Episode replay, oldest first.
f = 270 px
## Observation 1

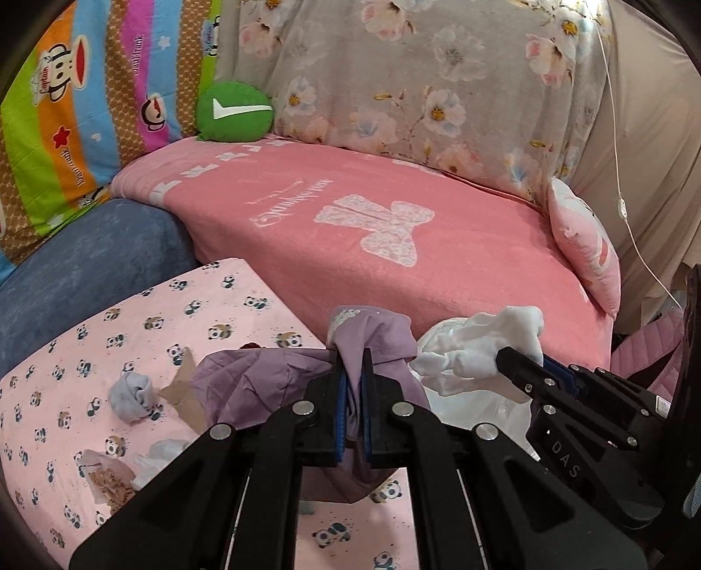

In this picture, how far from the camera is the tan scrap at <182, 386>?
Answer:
about 9.7 in
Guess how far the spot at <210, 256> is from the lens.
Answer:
about 23.0 in
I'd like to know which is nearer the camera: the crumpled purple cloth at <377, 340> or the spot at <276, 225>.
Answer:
the crumpled purple cloth at <377, 340>
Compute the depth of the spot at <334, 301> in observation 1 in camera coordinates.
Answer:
about 19.3 in
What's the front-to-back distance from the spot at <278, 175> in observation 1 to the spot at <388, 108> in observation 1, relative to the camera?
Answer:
about 5.5 in
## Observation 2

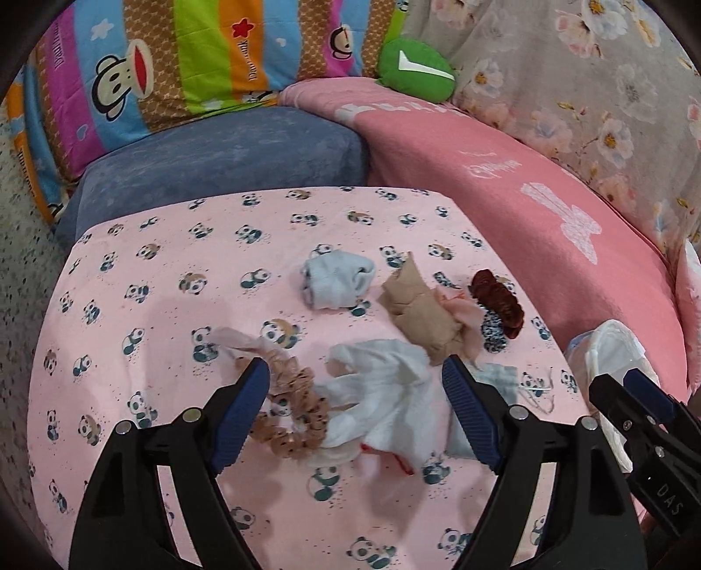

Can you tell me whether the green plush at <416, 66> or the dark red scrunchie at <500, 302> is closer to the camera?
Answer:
the dark red scrunchie
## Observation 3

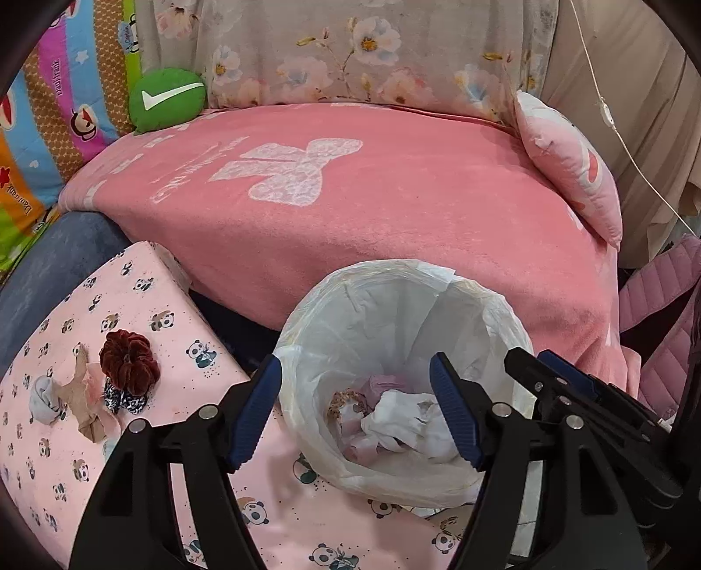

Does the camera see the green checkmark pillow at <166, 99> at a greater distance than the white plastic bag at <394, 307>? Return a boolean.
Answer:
true
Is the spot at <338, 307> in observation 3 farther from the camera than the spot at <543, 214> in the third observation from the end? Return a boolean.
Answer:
false
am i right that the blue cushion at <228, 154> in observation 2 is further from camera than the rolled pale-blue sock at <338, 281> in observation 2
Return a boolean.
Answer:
true
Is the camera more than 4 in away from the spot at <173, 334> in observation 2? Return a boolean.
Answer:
true
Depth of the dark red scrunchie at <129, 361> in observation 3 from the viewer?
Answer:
about 7.4 in
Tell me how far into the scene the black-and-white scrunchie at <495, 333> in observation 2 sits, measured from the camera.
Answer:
about 9.4 in
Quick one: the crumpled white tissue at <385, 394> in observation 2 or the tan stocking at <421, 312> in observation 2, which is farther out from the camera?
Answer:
the tan stocking
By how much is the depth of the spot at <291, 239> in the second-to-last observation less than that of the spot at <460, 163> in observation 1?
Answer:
21.7 in
